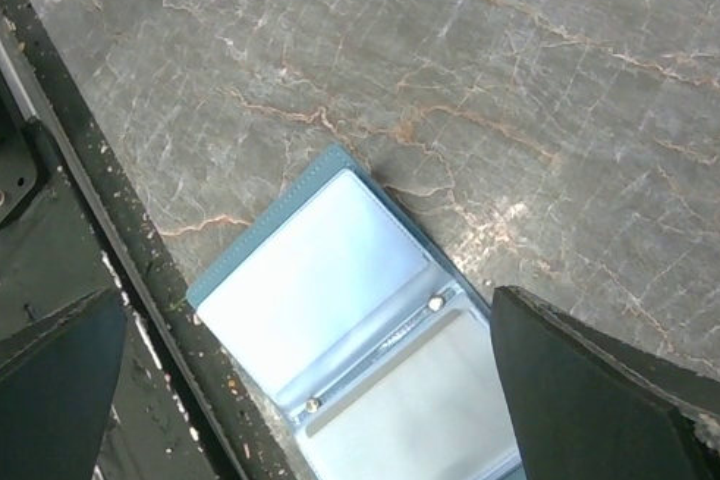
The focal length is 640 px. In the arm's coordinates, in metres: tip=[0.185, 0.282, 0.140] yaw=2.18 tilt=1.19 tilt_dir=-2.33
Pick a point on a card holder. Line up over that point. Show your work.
Card holder: at (343, 311)
Spot straight below the gripper: (447, 338)
Offset right in the picture ≈ -0.042 m
Offset up in the picture ≈ 0.013 m
Picture right, in the arm's axes = (cos(yaw), sin(yaw)) = (cos(2.18), sin(2.18)) = (-0.572, 0.820)
Picture up, in the arm's axes = (-sin(yaw), cos(yaw)) = (-0.820, -0.572)
Move = offset right × picture right + offset up × picture up = -0.042 × (-0.572, 0.820) + 0.013 × (-0.820, -0.572) = (0.013, -0.042) m
New position = tip + move = (0.185, 0.282) + (0.013, -0.042) = (0.198, 0.240) m
Distance to move = √(0.013² + (-0.042)²) = 0.044 m
Lined up before the move (within 0.02 m)? 0.044 ≥ 0.02, so no
